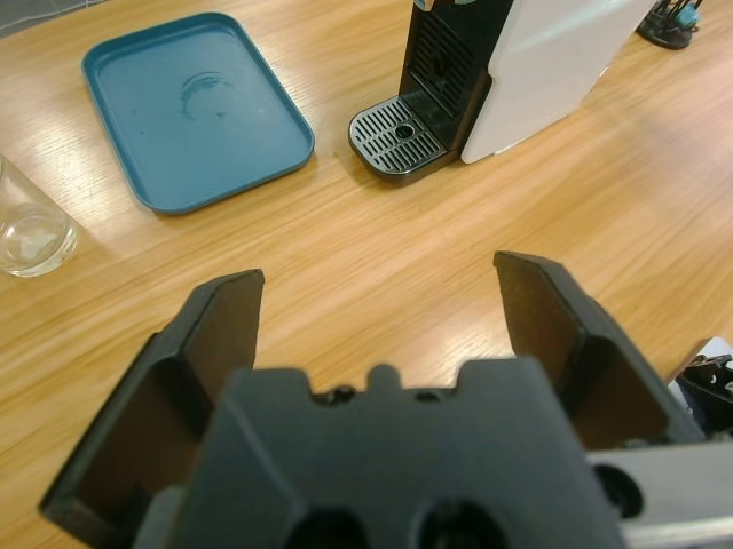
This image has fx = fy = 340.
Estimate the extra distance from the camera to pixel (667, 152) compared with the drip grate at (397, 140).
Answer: Estimated 0.068 m.
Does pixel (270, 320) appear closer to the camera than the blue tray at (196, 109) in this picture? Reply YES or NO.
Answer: YES.
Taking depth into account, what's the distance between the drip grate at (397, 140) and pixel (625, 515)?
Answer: It comes to 0.336 m.
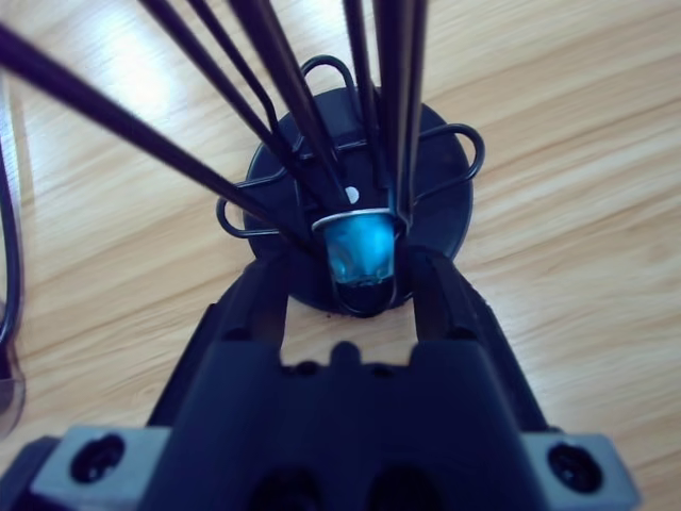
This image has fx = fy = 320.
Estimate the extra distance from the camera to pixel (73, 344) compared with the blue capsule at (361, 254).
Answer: Estimated 0.059 m.
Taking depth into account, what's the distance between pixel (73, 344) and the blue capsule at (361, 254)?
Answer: It comes to 0.177 m.
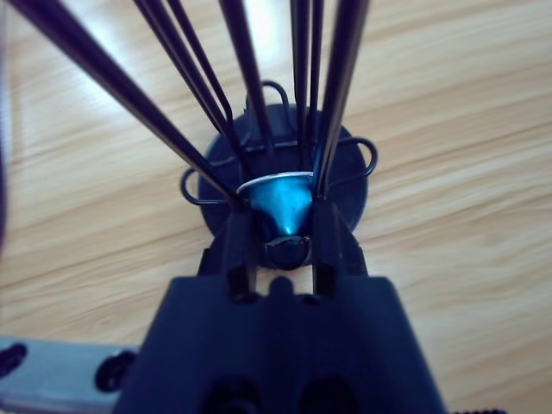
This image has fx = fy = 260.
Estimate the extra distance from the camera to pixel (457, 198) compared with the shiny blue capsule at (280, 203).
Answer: Estimated 0.066 m.
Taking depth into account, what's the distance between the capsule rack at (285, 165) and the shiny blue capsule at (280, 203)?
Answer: It comes to 0.071 m.
